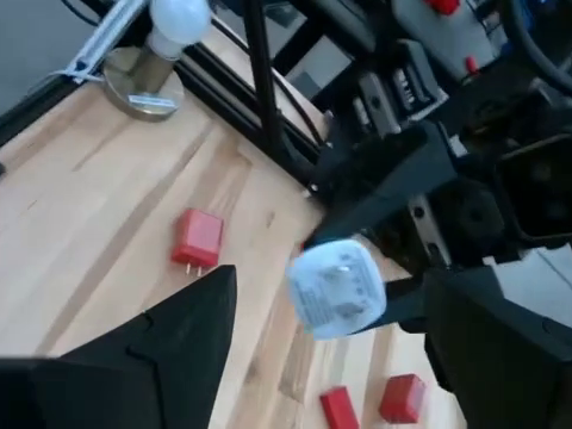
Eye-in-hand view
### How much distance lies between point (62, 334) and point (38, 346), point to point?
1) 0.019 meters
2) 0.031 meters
1)

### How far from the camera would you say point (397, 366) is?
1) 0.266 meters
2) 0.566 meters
2)

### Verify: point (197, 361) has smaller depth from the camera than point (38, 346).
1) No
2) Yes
2)

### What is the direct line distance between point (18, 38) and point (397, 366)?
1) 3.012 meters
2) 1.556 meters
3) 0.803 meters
2)

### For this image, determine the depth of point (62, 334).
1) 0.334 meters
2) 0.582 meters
1)

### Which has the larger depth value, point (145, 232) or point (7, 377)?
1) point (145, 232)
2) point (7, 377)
1)

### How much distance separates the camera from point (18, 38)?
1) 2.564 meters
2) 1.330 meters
2)

